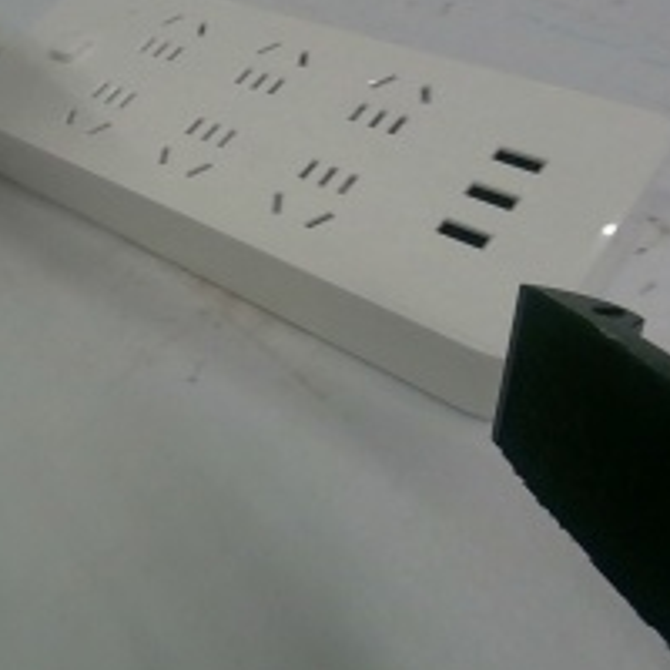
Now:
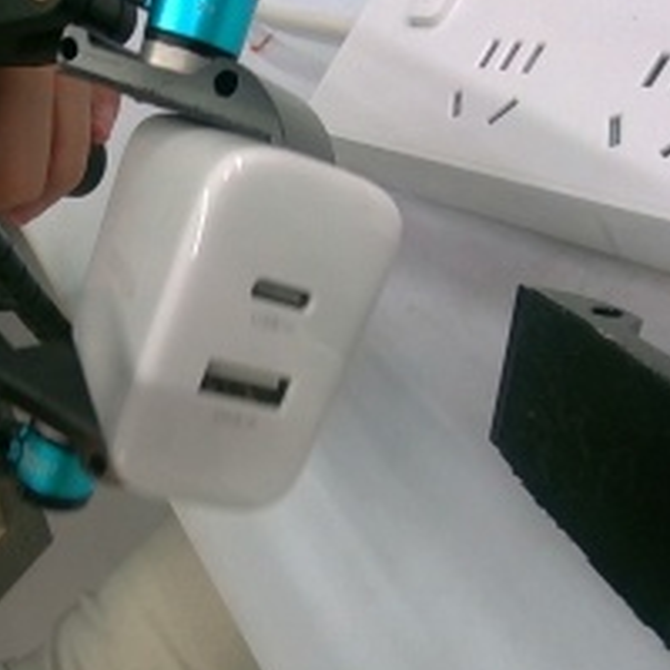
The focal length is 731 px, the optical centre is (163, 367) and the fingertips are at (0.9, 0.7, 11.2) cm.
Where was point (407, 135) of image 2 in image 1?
[31, 128]
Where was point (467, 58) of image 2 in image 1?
[84, 88]
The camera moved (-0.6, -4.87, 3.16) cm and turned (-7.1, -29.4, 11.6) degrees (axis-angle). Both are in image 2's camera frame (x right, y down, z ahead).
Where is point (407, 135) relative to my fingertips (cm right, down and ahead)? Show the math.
Same point in image 1: (31, 128)
Lens distortion: small
Corrected for the turn = (31, 128) rotated by (7.1, 29.4, -11.6) degrees = (357, 9)
Shift in y = 9 − 135 = -126 px
Pixels from centre = 9 − 367 = -358 px
Depth = (focal length × move down − pixels from centre × move ahead) / shift = (731 × (-4.87) − (-358) × 3.16) / (-126) = (-3559.97 − (-1131.28)) / (-126) = -2428.69 / (-126) = 19.3 cm
Right of the camera = (x − centre x) × depth / focal length = (407 − 163) × 19.3 / 731 = 6.4 cm
Down from the camera = (y − centre y) × depth / focal length = (135 − 367) × 19.3 / 731 = -6.1 cm
Offset = (right, down, depth) − fingertips = (6.4, -6.1, 19.3) − (0.9, 0.7, 11.2) = (5.5, -6.8, 8.1) cm
Between the fingers? no
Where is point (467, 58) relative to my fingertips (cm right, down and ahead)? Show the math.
Same point in image 1: (84, 88)
Lens distortion: small
Corrected for the turn = (84, 88) rotated by (7.1, 29.4, -11.6) degrees = (406, -60)
Shift in y = -60 − 58 = -118 px
Pixels from centre = -60 − 367 = -427 px
Depth = (focal length × move down − pixels from centre × move ahead) / shift = (731 × (-4.87) − (-427) × 3.16) / (-118) = (-3559.97 − (-1349.32)) / (-118) = -2210.65 / (-118) = 18.7 cm
Right of the camera ≈ 7.9 cm
Down from the camera ≈ -8.0 cm
Offset = (right, down, depth) − fingertips = (7.9, -8.0, 18.7) − (0.9, 0.7, 11.2) = (7.0, -8.7, 7.5) cm
Between the fingers? no
